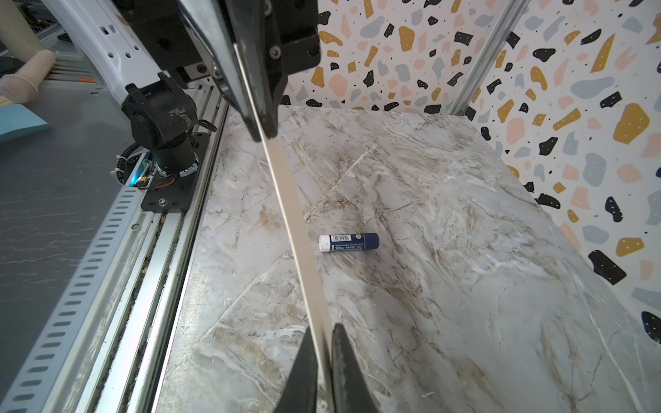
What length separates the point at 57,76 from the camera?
575 millimetres

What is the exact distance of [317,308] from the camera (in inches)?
3.68

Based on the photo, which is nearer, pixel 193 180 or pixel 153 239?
pixel 153 239

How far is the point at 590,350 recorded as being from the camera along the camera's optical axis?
34.1cm

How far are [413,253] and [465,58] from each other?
1.978ft

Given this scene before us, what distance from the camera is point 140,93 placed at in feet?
1.05

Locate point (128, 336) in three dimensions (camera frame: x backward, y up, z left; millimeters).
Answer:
(-279, -149, 236)

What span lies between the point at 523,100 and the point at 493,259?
0.42 metres

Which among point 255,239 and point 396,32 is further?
point 396,32

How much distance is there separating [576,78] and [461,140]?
23.1 centimetres

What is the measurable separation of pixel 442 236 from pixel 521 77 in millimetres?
479

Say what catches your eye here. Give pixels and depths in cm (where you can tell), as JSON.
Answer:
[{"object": "blue glue stick", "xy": [348, 242], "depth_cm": 37.1}, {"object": "cream letter", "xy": [297, 229]}]

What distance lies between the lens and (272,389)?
26.6cm

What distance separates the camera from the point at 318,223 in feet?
1.36

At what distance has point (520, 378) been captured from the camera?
0.31 metres

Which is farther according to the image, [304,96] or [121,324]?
[304,96]

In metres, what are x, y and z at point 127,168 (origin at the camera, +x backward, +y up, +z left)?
(-0.430, 0.061, 0.367)

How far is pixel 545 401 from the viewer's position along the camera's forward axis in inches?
11.61
